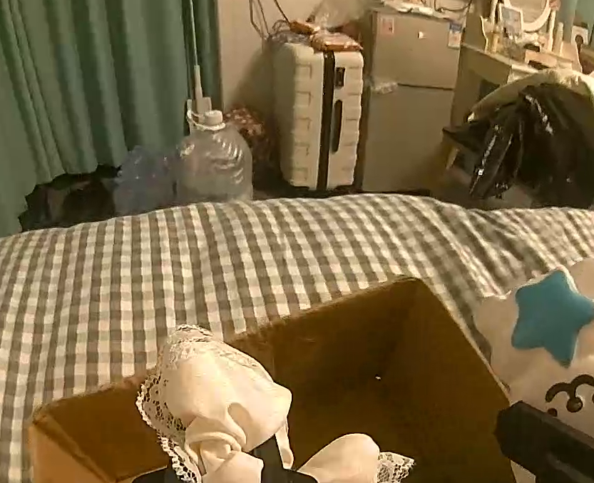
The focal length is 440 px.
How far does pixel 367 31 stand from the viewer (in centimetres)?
158.3

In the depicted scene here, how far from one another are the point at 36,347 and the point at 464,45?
2.124 metres

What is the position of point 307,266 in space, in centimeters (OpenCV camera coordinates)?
(0.9, 2.2, 39.1)

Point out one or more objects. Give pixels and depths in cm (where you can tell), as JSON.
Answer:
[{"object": "open cardboard box", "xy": [352, 339], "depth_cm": 25.2}, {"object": "toy", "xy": [559, 360], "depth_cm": 11.2}, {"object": "cream lace-trimmed cloth", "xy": [220, 403]}]

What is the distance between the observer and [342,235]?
0.427 metres

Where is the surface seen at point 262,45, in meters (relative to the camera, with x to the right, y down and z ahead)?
(-0.119, -0.891, 1.844)

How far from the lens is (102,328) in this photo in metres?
0.324

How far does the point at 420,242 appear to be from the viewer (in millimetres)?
433

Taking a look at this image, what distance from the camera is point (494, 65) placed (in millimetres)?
1708

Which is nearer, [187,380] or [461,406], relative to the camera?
[187,380]

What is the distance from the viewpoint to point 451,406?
230 millimetres

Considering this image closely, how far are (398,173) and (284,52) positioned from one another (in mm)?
694

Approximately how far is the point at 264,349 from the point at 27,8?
1.976 metres

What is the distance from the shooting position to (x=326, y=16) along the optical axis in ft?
5.664

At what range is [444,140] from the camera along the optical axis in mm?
1498

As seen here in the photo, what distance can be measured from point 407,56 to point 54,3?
1.454 meters

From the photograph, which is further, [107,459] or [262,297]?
[262,297]

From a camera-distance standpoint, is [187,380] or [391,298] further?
[391,298]
